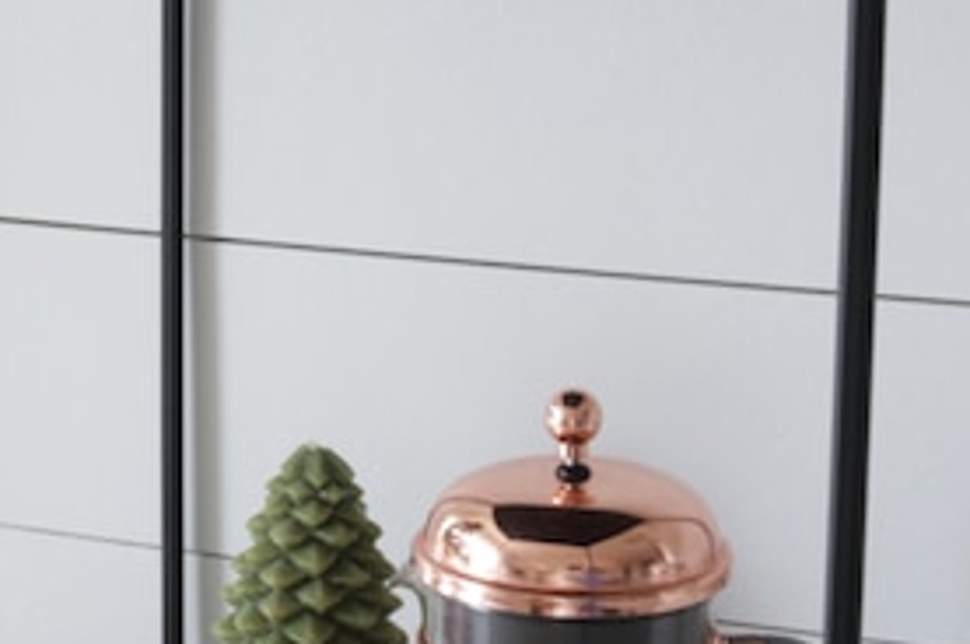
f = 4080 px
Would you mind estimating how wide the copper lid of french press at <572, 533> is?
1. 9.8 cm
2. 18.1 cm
1
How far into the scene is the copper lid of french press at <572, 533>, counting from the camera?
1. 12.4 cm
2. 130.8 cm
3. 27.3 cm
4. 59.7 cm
2
